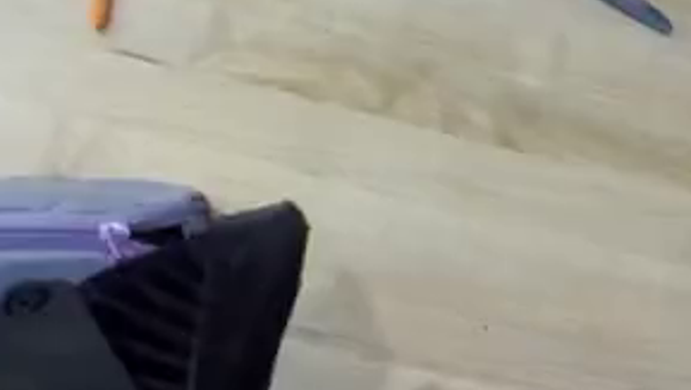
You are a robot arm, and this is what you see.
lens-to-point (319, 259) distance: 49.2 cm.
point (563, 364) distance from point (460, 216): 10.0 cm.
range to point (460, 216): 49.7 cm.
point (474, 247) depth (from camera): 49.0 cm.
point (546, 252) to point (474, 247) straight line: 4.1 cm.
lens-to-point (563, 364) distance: 46.6 cm.
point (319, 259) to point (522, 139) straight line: 13.8 cm.
